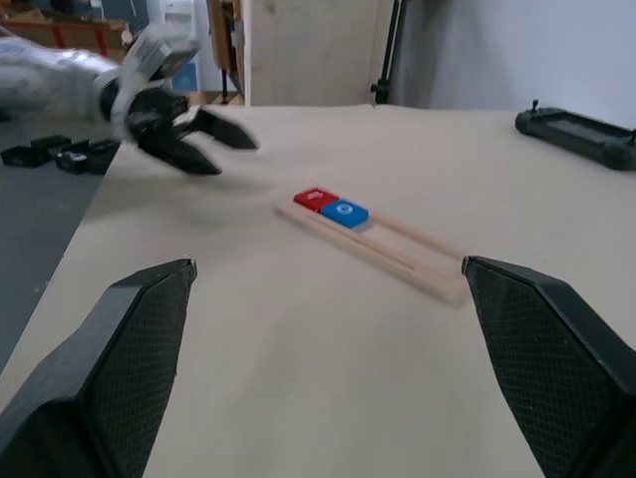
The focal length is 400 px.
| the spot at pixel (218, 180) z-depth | 16 in |
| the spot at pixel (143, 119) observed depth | 14 in |
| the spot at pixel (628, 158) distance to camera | 21 in |
